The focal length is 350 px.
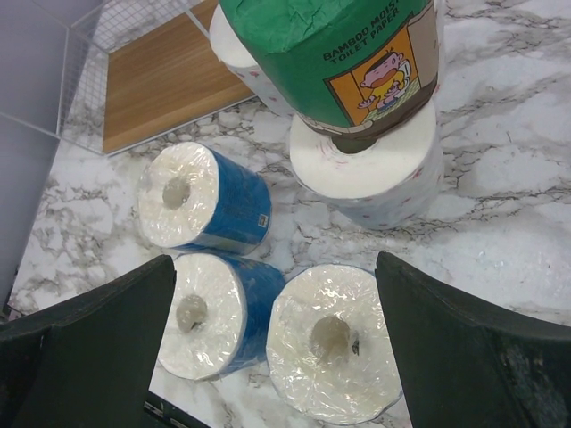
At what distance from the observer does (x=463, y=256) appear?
31.5 centimetres

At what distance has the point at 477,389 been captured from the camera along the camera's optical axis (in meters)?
0.07

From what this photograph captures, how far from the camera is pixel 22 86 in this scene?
62.8 centimetres

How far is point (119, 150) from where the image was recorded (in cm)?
55.6

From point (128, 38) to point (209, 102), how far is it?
273 mm

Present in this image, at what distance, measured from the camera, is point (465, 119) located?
33.8 cm

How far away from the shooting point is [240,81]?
460 millimetres

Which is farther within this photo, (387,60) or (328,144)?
(328,144)

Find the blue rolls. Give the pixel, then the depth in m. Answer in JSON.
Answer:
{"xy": [223, 209], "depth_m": 0.331}

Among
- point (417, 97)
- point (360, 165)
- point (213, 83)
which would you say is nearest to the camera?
point (417, 97)

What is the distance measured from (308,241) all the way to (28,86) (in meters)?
0.62

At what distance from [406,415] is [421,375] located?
0.26m

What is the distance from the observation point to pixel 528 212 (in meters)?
0.30

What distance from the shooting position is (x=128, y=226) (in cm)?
51.8

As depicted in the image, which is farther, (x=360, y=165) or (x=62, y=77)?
(x=62, y=77)

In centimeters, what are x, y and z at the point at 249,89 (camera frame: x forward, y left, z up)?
(45.2, 5.0, 16.4)

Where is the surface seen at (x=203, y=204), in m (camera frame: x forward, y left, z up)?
(0.327, 0.078, 0.011)

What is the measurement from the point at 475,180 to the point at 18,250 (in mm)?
778
